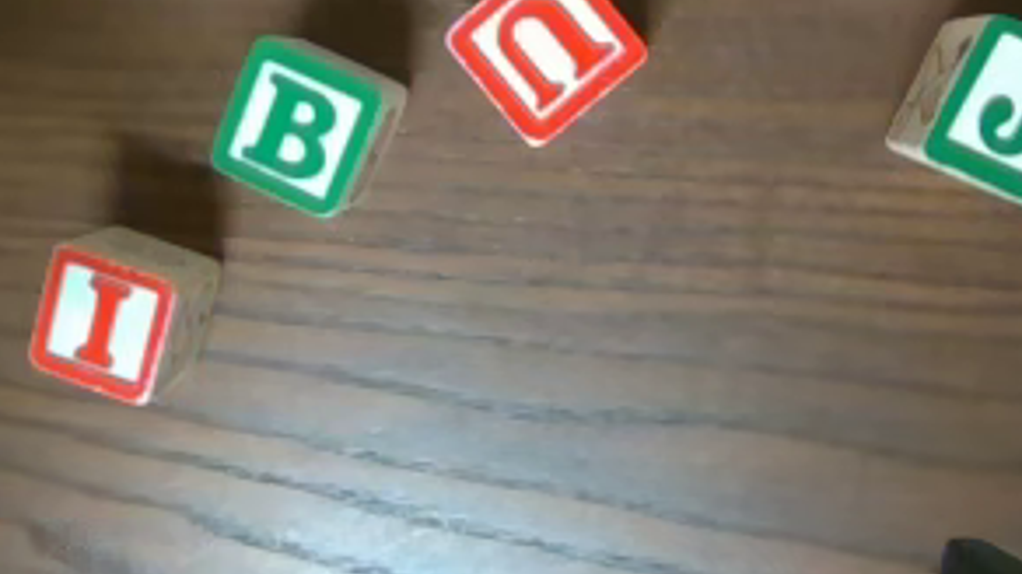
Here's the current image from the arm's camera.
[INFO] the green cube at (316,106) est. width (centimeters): 3.2
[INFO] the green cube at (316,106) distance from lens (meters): 0.237
